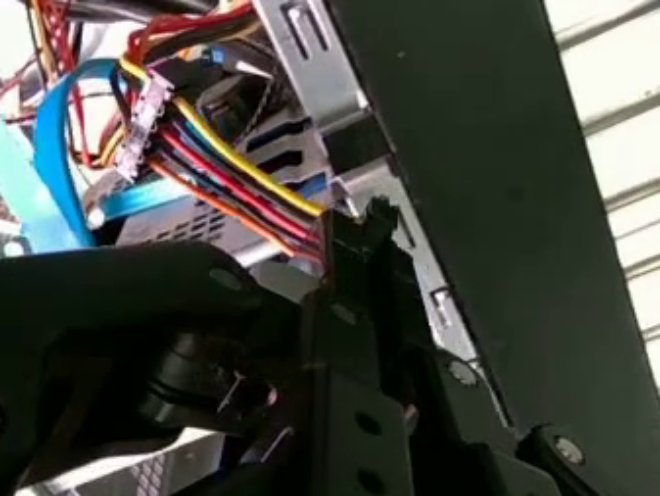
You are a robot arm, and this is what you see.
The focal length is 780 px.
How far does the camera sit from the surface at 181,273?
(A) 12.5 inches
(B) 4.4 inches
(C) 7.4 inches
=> B
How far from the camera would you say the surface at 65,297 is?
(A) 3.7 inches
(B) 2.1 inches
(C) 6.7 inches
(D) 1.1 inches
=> A
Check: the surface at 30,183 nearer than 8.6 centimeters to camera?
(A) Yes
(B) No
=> B
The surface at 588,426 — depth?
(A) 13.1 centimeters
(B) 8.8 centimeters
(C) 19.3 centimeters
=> C
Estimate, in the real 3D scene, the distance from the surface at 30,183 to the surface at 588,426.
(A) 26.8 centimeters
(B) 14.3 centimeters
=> B
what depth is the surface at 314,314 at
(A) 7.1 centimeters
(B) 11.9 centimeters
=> B
